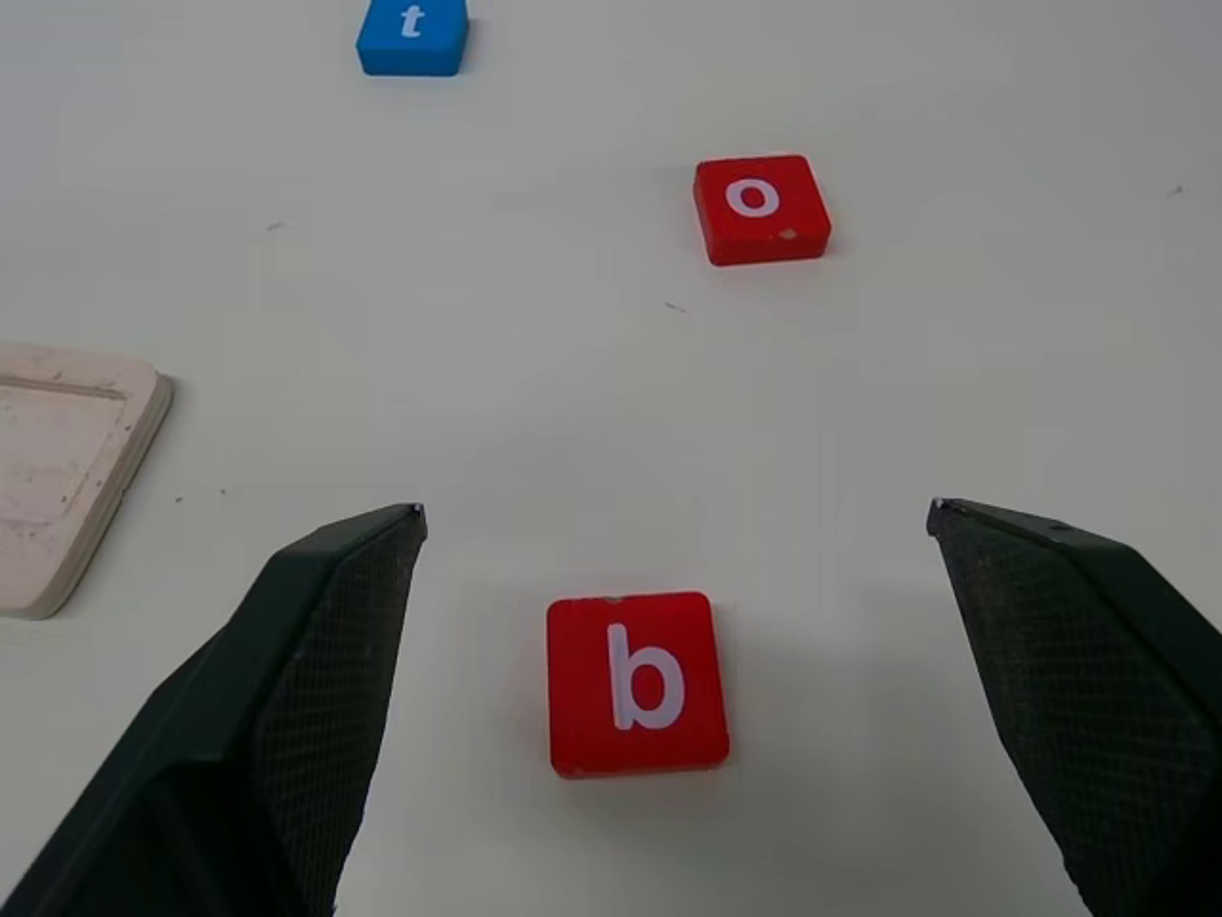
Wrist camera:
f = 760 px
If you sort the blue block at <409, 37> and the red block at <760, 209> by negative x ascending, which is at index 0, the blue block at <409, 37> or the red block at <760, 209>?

the red block

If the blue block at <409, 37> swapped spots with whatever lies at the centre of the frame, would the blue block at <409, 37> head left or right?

right

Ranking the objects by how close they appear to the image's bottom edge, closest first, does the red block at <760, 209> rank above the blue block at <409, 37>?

yes

